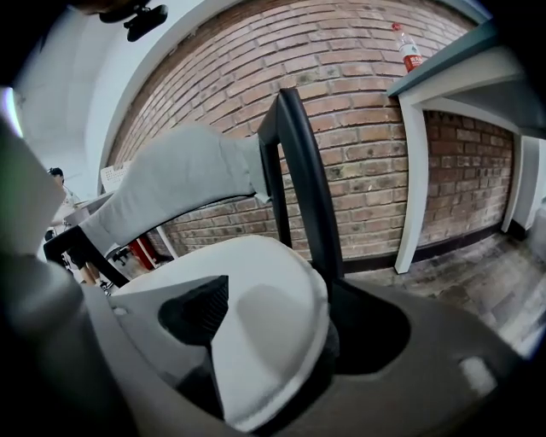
How far away from the viewer does the spot at pixel (393, 245) sit, in millimetres? Answer in JSON.
Answer: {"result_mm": 458}
What's the camera depth reading for the spot at pixel (294, 241), in millimetres? Answer in JSON.
Answer: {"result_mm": 584}
For this image, is the spot at pixel (375, 200) less than 680 mm away from the camera? Answer in JSON.
Answer: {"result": true}
What is the depth value of the spot at pixel (197, 241), in millimetres? Answer in JSON.
Answer: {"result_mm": 802}
Depth to the spot at pixel (272, 181), please. In millimetres, please. Answer in JSON.
Answer: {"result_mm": 189}
